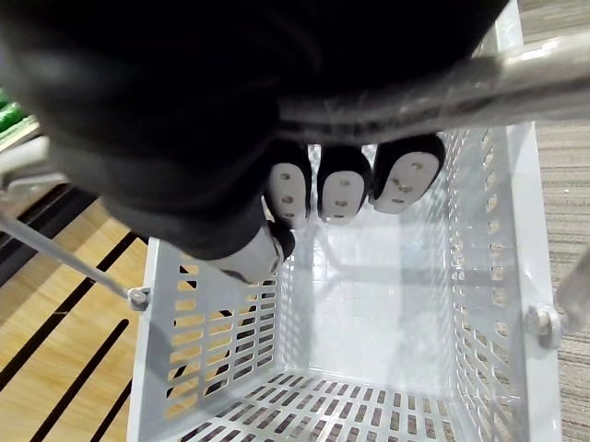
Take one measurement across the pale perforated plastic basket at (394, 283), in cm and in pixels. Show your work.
True size ~ 24.0 cm
Endpoints: (146, 283), (549, 283)
Size in pixels = 549 - 146 = 403 px
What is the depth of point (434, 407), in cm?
26.5
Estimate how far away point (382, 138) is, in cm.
6.8
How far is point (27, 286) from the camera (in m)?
0.437
